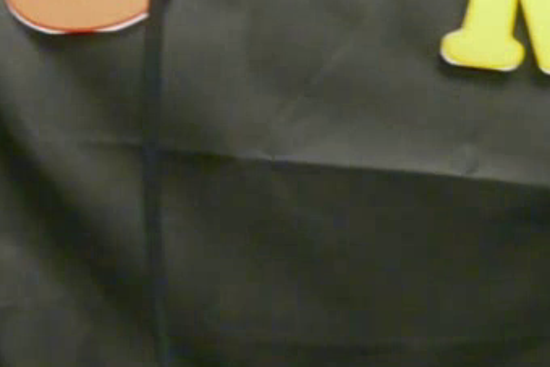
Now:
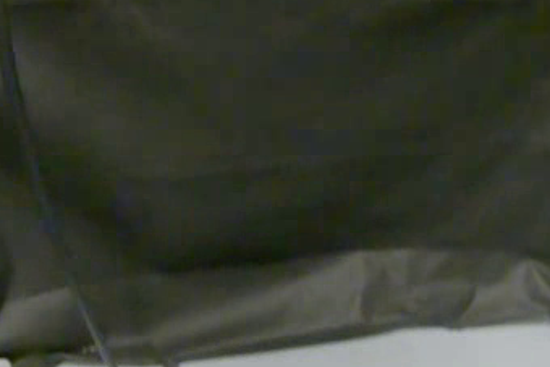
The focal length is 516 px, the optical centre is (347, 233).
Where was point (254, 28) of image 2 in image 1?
[394, 206]
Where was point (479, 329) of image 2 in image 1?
out of view
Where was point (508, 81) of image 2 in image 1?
out of view
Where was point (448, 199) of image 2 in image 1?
out of view
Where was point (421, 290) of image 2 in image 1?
out of view
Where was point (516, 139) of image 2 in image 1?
out of view
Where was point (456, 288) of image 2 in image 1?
out of view
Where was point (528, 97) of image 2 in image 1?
out of view
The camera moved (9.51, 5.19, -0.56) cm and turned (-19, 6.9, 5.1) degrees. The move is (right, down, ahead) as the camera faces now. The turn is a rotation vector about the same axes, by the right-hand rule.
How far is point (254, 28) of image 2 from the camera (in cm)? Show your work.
Same point in image 1: (394, 206)
Lens distortion: too large to triangulate
Depth by eye ≈ 65.2 cm
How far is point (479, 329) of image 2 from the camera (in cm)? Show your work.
Same point in image 1: out of view, so can't triangulate
Depth by eye ≈ 144.7 cm
